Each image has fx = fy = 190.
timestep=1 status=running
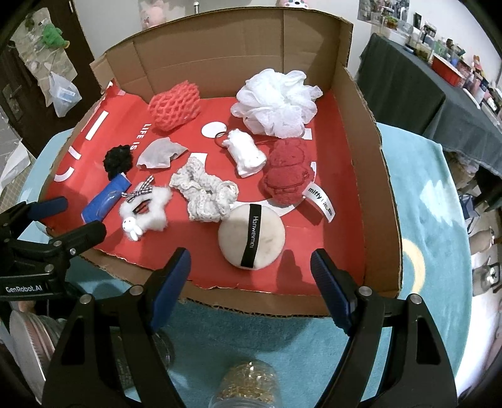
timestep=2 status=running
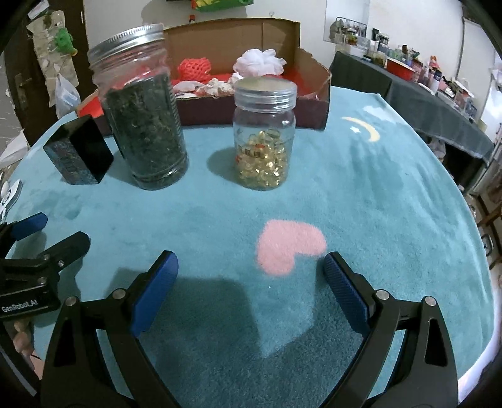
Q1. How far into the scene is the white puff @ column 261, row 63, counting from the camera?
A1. approx. 282 millimetres

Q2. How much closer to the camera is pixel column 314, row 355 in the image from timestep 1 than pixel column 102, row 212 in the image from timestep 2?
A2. 25 millimetres

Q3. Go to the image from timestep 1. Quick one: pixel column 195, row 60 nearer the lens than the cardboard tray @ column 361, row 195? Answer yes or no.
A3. no

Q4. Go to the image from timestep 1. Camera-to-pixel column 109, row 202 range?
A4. approx. 177 millimetres

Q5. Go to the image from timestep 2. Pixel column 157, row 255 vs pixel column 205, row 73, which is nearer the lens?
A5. pixel column 157, row 255

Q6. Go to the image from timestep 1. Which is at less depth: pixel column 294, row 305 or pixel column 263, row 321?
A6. pixel column 294, row 305

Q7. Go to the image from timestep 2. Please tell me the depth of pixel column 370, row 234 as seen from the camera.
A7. approx. 120 millimetres

